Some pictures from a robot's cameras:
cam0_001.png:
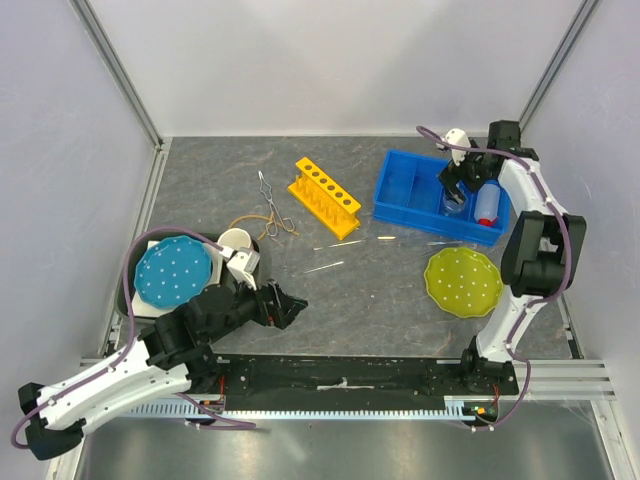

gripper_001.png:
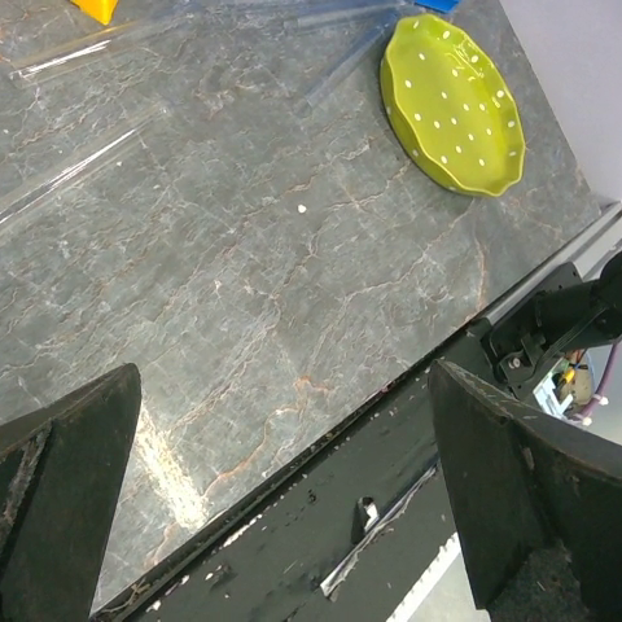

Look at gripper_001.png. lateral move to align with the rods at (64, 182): left: 12.9 cm
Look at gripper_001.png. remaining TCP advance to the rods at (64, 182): 16.6 cm
